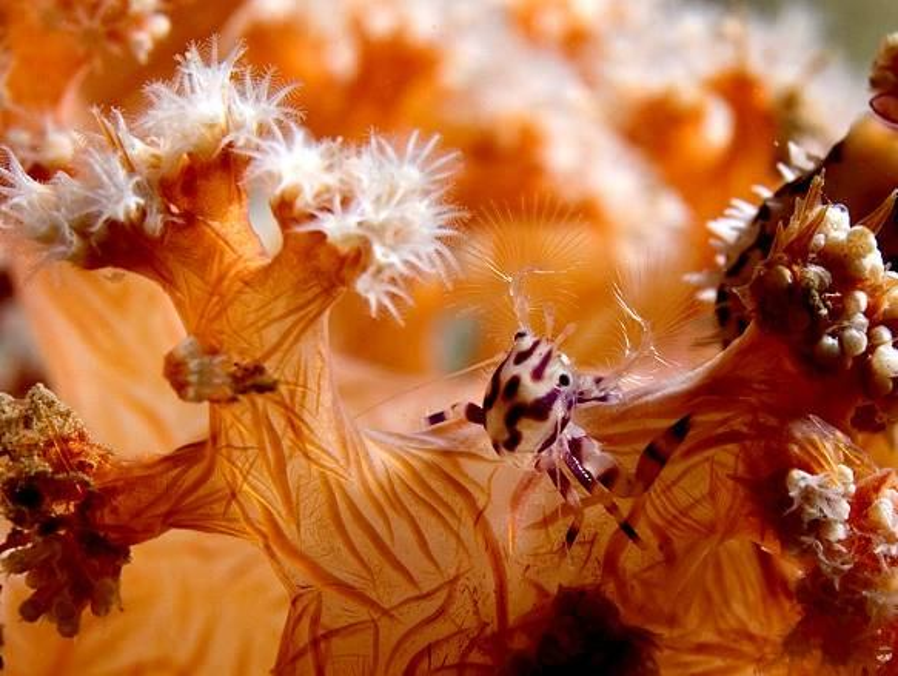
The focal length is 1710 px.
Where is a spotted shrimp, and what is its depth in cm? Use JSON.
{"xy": [552, 425], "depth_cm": 7.7}
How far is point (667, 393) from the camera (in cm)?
7.9
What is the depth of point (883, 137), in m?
0.091
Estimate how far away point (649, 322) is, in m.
0.082
